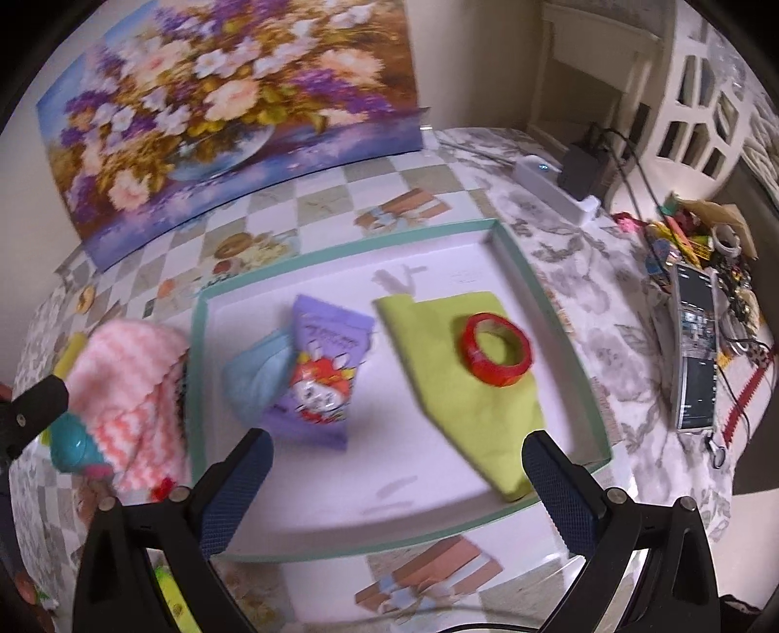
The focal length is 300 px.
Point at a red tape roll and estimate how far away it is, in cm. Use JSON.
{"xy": [496, 374], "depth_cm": 19.6}
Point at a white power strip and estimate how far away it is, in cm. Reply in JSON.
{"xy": [534, 172], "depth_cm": 29.9}
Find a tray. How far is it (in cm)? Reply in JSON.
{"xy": [401, 489], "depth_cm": 18.8}
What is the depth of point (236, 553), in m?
0.17
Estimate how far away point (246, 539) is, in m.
0.17
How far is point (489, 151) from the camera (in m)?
0.36
